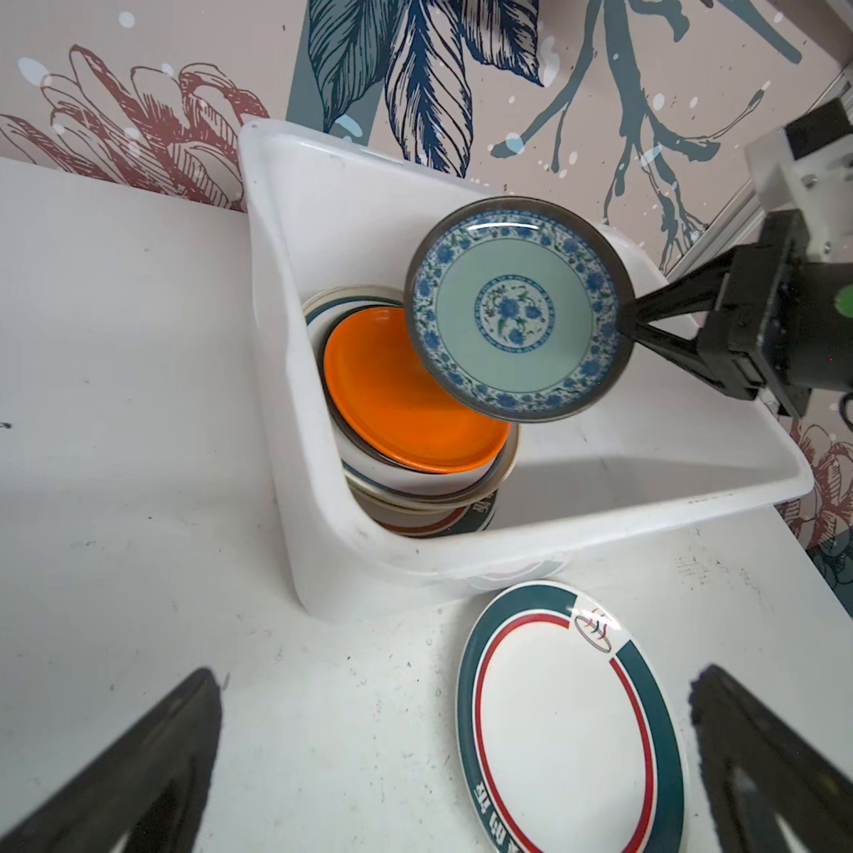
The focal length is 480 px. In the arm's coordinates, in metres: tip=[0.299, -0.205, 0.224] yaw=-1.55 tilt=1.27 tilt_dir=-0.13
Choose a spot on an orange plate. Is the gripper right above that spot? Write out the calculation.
Orange plate: at (397, 406)
Spot straight below the gripper: (252, 827)
Offset right in the picture ≈ 0.032 m
Offset up in the picture ≈ 0.221 m
Picture right, in the arm's axes = (cos(yaw), sin(yaw)) = (cos(-1.55), sin(-1.55)) = (0.021, -1.000)
Picture up, in the arm's axes = (-sin(yaw), cos(yaw)) = (1.000, 0.021)
Move = offset right × picture right + offset up × picture up = 0.032 × (0.021, -1.000) + 0.221 × (1.000, 0.021) = (0.222, -0.027) m
New position = tip + move = (0.299, -0.205) + (0.222, -0.027) = (0.521, -0.232) m
Length of the move = √(0.222² + (-0.027)²) = 0.224 m
Lined up (within 0.02 m)? 0.224 ≥ 0.02, so no
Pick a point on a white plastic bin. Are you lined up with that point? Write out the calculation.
White plastic bin: at (326, 238)
Spot straight below the gripper: (252, 827)
Offset right in the picture ≈ -0.051 m (measured parallel to the ground, though from here the point appears right of the landing spot)
Offset up in the picture ≈ 0.341 m
Picture right, in the arm's axes = (cos(yaw), sin(yaw)) = (cos(-1.55), sin(-1.55)) = (0.021, -1.000)
Picture up, in the arm's axes = (-sin(yaw), cos(yaw)) = (1.000, 0.021)
Move = offset right × picture right + offset up × picture up = -0.051 × (0.021, -1.000) + 0.341 × (1.000, 0.021) = (0.340, 0.058) m
New position = tip + move = (0.299, -0.205) + (0.340, 0.058) = (0.639, -0.147) m
Length of the move = √(0.340² + 0.058²) = 0.345 m
Lined up (within 0.02 m)? 0.345 ≥ 0.02, so no
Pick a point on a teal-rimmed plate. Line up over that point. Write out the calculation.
Teal-rimmed plate: at (568, 748)
Spot straight below the gripper: (252, 827)
Offset right in the picture ≈ 0.190 m
Offset up in the picture ≈ 0.044 m
Picture right, in the arm's axes = (cos(yaw), sin(yaw)) = (cos(-1.55), sin(-1.55)) = (0.021, -1.000)
Picture up, in the arm's axes = (-sin(yaw), cos(yaw)) = (1.000, 0.021)
Move = offset right × picture right + offset up × picture up = 0.190 × (0.021, -1.000) + 0.044 × (1.000, 0.021) = (0.048, -0.189) m
New position = tip + move = (0.299, -0.205) + (0.048, -0.189) = (0.347, -0.394) m
Length of the move = √(0.048² + (-0.189)²) = 0.195 m
Lined up already (within 0.02 m)? 0.195 ≥ 0.02, so no
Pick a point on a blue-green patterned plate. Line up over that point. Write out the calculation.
Blue-green patterned plate: at (516, 282)
Spot straight below the gripper: (252, 827)
Offset right in the picture ≈ 0.072 m
Offset up in the picture ≈ 0.255 m
Picture right, in the arm's axes = (cos(yaw), sin(yaw)) = (cos(-1.55), sin(-1.55)) = (0.021, -1.000)
Picture up, in the arm's axes = (-sin(yaw), cos(yaw)) = (1.000, 0.021)
Move = offset right × picture right + offset up × picture up = 0.072 × (0.021, -1.000) + 0.255 × (1.000, 0.021) = (0.257, -0.067) m
New position = tip + move = (0.299, -0.205) + (0.257, -0.067) = (0.556, -0.272) m
Length of the move = √(0.257² + (-0.067)²) = 0.266 m
Lined up already (within 0.02 m)? 0.266 ≥ 0.02, so no
